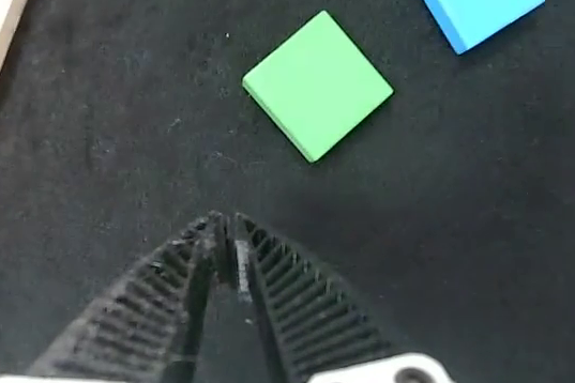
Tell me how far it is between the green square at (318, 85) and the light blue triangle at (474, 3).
6.1 centimetres

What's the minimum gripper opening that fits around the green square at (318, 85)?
3.6 centimetres

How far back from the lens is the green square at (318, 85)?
15.5 centimetres

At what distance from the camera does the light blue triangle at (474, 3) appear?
16.3 centimetres

